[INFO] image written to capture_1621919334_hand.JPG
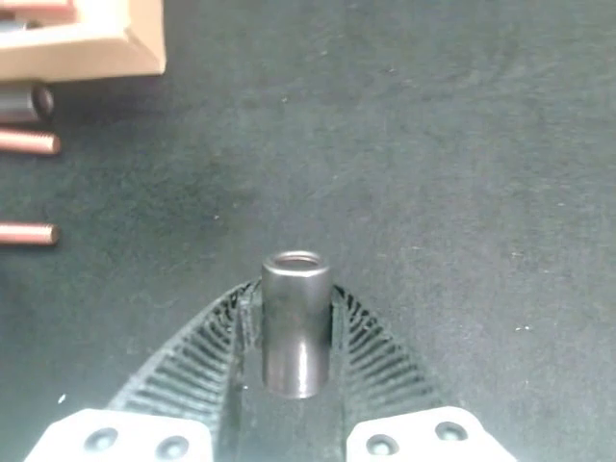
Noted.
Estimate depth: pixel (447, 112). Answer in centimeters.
20.1 cm
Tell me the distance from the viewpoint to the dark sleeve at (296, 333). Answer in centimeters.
11.7 cm
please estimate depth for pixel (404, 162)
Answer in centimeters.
20.2 cm
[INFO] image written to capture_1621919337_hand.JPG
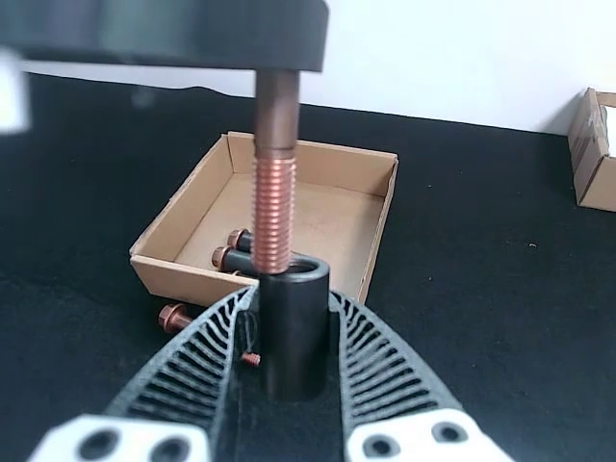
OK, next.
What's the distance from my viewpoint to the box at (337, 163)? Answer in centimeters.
37.7 cm
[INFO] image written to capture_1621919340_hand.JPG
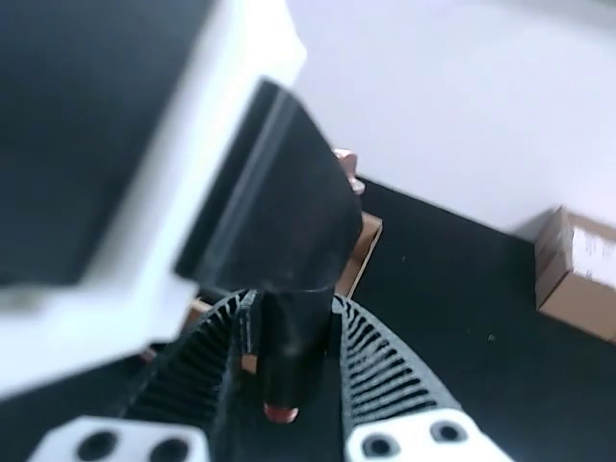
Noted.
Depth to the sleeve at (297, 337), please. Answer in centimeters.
11.6 cm
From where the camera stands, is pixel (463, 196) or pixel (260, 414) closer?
Pixel (260, 414)
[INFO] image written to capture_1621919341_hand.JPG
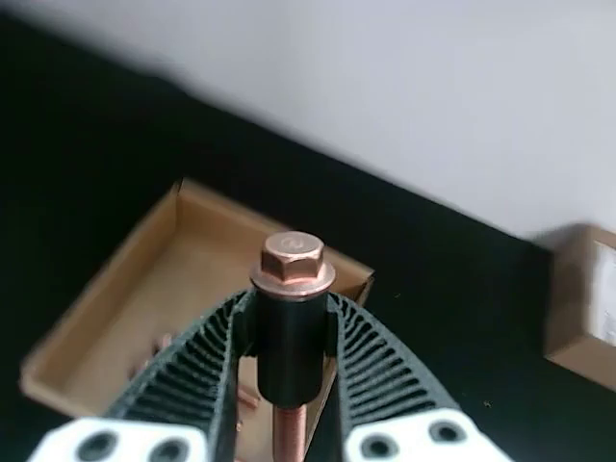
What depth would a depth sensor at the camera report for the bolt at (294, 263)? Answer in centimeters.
11.0 cm
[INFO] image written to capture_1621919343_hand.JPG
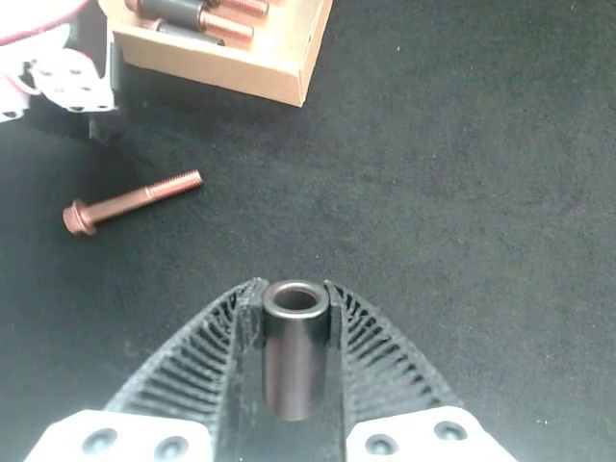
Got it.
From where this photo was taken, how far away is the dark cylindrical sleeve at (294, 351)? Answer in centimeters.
12.0 cm
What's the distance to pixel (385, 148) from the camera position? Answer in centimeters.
25.6 cm
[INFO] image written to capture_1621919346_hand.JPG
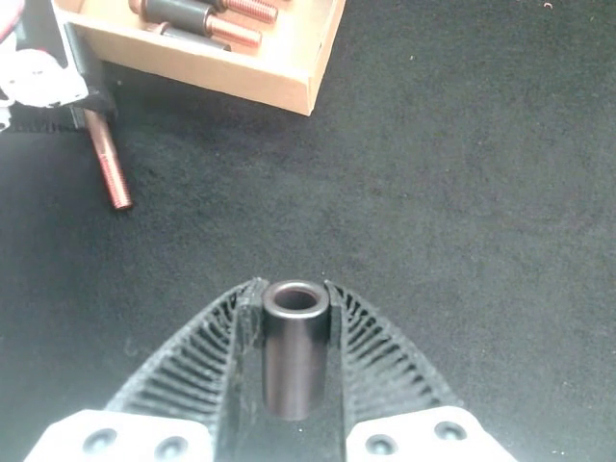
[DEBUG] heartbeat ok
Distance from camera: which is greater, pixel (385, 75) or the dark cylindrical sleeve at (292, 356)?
Pixel (385, 75)
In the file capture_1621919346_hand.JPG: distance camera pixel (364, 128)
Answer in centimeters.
24.8 cm
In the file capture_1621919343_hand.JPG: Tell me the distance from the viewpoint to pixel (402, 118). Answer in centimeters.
25.9 cm
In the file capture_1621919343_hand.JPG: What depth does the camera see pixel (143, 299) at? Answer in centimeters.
24.4 cm
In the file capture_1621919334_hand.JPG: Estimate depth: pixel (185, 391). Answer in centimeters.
8.8 cm
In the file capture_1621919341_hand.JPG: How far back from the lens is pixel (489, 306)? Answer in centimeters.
36.4 cm
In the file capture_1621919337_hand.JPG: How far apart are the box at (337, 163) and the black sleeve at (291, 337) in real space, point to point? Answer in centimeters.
27.7 cm
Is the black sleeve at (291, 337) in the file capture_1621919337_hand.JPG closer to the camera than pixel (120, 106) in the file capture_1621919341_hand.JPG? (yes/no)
Yes
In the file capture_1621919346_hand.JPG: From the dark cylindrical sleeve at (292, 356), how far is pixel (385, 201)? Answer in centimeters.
13.9 cm
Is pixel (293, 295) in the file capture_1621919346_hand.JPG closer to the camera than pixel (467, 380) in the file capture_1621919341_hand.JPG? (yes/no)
Yes
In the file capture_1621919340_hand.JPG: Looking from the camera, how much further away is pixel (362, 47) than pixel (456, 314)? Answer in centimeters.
6.4 cm
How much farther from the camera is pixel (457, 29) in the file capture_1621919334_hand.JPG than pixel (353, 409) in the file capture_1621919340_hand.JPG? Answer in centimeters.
11.6 cm
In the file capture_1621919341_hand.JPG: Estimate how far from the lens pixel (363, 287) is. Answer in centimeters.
31.5 cm
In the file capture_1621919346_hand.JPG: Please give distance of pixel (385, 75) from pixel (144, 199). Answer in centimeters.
15.4 cm
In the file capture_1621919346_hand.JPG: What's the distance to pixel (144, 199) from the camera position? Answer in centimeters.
24.2 cm
